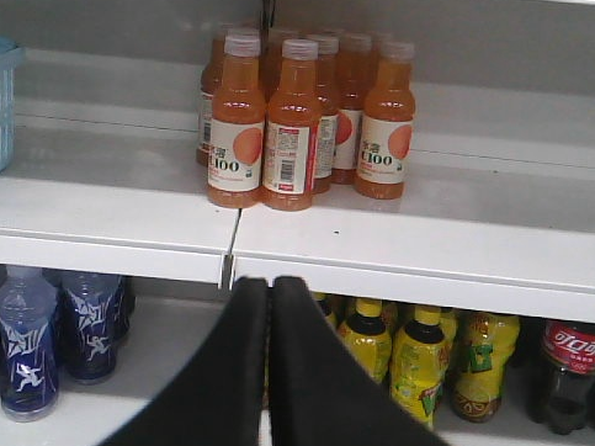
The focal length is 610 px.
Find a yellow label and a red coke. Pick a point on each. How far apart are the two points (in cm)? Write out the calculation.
Yellow label: at (418, 364), depth: about 72.6 cm
Red coke: at (574, 349), depth: about 78.9 cm
Gap in the image plane: about 21.6 cm
Depth gap = 78.9 - 72.6 = 6.3 cm
Distance = sqrt(gap in the image plane^2 + depth gap^2) = sqrt(21.6^2 + 6.3^2) = 22.5 cm
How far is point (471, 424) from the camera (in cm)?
83.8
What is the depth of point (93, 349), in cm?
84.4
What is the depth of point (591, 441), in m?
0.827
